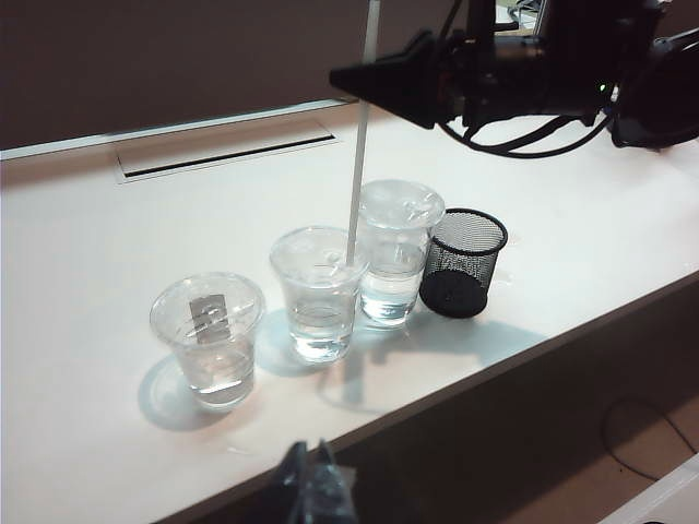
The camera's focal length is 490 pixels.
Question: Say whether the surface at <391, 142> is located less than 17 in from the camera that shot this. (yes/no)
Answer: no

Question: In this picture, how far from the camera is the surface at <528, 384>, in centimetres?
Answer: 143.7 cm

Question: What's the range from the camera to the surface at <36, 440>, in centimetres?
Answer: 44.3 cm

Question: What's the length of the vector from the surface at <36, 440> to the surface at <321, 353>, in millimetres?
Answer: 267 mm

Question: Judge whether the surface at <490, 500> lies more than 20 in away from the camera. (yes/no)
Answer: yes

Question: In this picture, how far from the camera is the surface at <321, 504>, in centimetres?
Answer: 8.0 cm

